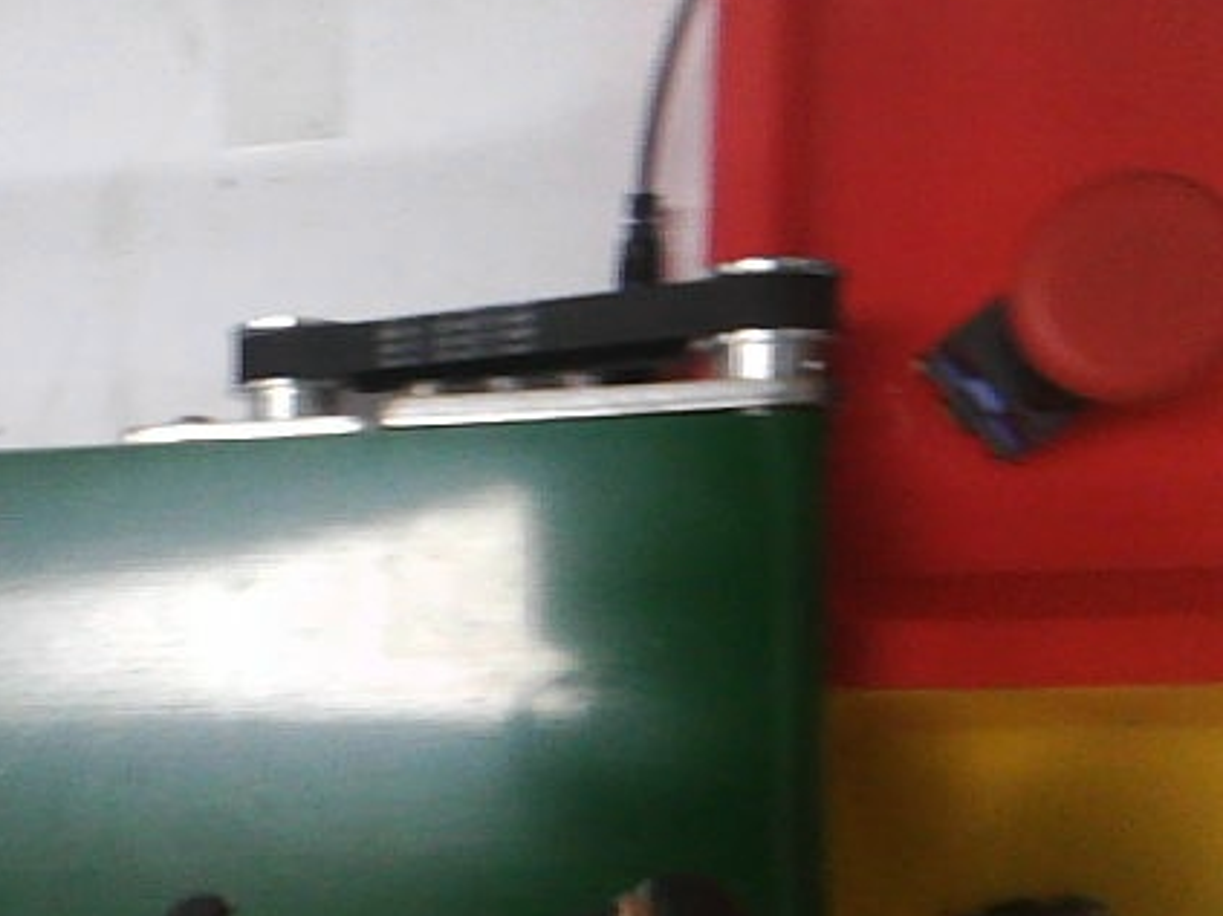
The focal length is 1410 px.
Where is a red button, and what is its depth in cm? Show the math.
Position in the image: (1137, 273)
Opposite edges: (1047, 218), (1218, 355)
Size in the image = sqrt((1218 - 1047)^2 + (355 - 218)^2) = 219 px
Physical size: about 3.4 cm
Depth = focal length * physical size / size in the image = 1410 * 3.4 / 219 = 21.9 cm
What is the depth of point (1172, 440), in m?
0.294
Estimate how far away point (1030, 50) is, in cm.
30.2
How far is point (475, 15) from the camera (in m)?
0.325
